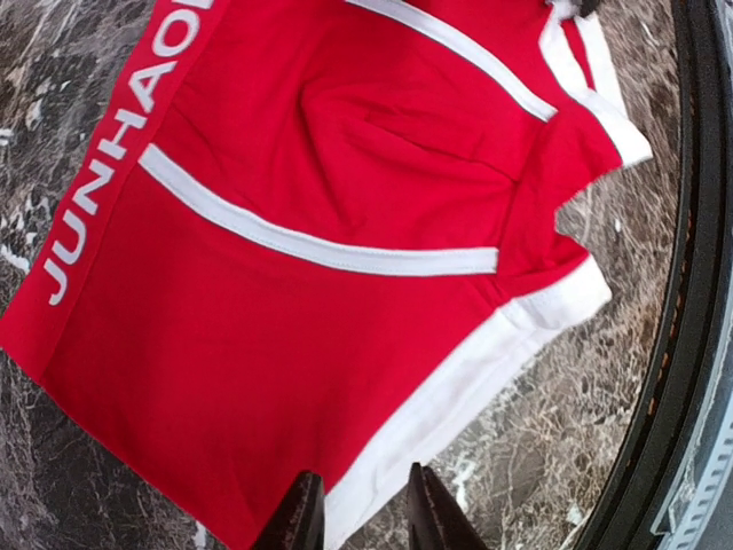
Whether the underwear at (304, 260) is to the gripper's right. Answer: No
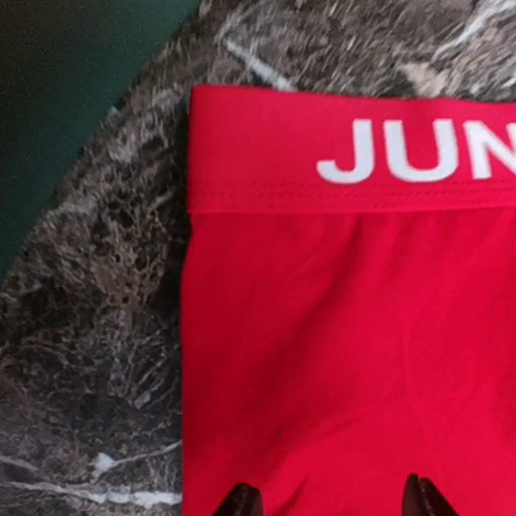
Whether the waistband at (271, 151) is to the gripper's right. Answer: No
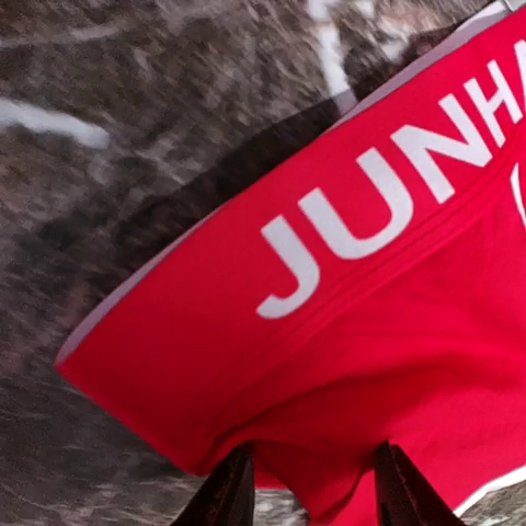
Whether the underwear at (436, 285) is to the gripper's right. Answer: Yes
